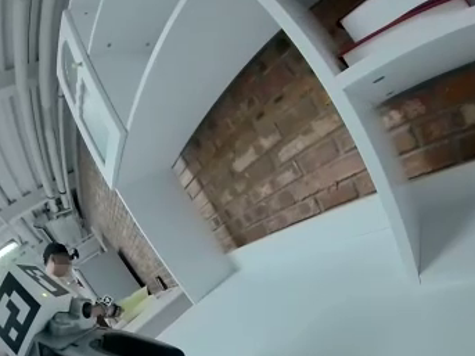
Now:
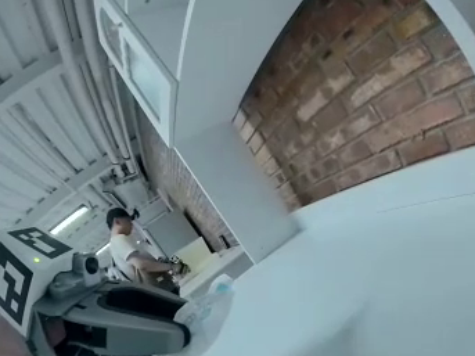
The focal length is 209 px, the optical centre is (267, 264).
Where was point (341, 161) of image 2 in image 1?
[270, 208]
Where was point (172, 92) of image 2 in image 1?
[120, 139]
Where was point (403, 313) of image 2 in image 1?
[320, 330]
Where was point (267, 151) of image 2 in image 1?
[205, 197]
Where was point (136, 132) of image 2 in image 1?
[74, 165]
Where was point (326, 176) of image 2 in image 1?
[257, 220]
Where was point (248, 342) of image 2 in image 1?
out of view
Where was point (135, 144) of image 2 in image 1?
[71, 178]
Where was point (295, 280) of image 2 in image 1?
[233, 315]
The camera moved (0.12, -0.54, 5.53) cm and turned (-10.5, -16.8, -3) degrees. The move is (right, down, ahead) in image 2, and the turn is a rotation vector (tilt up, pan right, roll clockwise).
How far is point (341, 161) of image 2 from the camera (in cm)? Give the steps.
In image 1: (270, 208)
Lens distortion: too large to triangulate
Estimated depth: about 56.4 cm
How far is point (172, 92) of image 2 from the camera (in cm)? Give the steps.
In image 1: (120, 139)
Lens distortion: too large to triangulate
Estimated depth: about 38.5 cm
